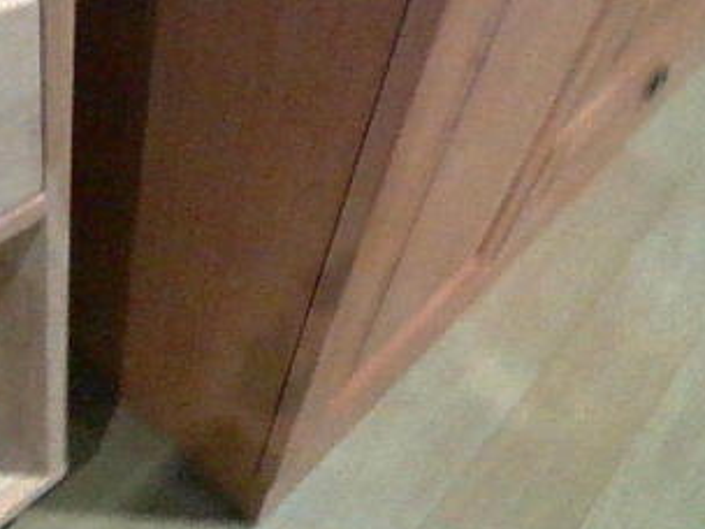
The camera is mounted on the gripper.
**Question:** I'd like the distance from the camera to the orange-brown cabinet located at (300, 42).
**Answer:** 493 mm

**Question:** Do you think the spot at (49, 286) or the wooden floor located at (534, 527) is closer to the camera?
**Answer:** The spot at (49, 286)

**Question:** Looking at this photo, would you say the spot at (437, 49) is nearer to the camera than the spot at (316, 393)?
**Answer:** Yes

**Question:** Taking depth into account, what's the distance between the spot at (63, 193) and the wooden floor located at (534, 527)?
**Answer:** 628 mm

**Question:** Say how much deeper the spot at (175, 506) sits than the spot at (279, 339).
**Answer:** 181 mm

**Question:** Give me the direct distance from the orange-brown cabinet located at (300, 42) to the spot at (221, 469).
**Answer:** 484 mm

